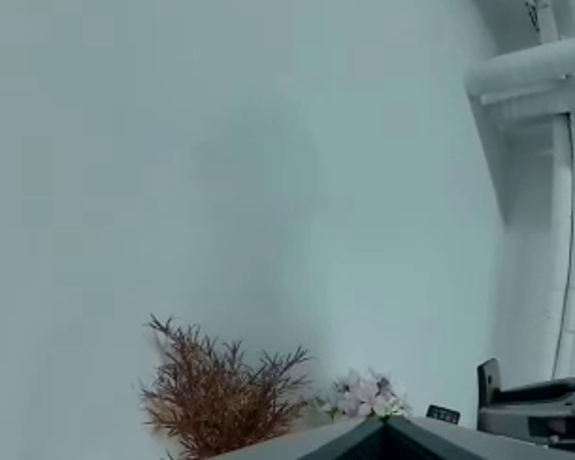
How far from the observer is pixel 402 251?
27.33 inches

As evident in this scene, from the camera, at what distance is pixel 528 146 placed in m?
1.107

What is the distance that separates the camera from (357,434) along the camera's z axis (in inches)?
3.16

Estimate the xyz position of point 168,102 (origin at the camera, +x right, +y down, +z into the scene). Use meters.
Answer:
(-0.191, -0.198, 0.454)

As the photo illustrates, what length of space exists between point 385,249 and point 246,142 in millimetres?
394

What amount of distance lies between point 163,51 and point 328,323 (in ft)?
1.877

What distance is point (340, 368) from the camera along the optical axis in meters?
0.569

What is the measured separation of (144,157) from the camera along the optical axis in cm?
43.4

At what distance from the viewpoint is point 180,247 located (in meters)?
0.450

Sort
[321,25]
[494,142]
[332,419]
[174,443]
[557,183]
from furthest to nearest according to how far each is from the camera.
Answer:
[494,142]
[557,183]
[321,25]
[332,419]
[174,443]

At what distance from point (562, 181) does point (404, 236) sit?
759 millimetres

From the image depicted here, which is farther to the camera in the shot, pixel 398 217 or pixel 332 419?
pixel 398 217

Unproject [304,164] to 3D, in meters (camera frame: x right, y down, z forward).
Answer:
(0.030, -0.127, 0.569)

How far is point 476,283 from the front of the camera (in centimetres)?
91.2

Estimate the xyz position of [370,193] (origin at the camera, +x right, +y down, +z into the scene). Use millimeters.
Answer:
(188, -90, 652)

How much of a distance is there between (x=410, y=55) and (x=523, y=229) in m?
0.951

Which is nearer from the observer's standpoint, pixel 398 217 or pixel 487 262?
pixel 398 217

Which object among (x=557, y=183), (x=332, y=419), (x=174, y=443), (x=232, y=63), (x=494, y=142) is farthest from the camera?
(x=494, y=142)

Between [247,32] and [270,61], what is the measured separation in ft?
0.226

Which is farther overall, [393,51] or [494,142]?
[494,142]

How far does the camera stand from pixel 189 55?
47.0cm

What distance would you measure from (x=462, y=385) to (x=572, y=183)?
0.923 metres

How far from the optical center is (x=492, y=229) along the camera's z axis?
1015mm
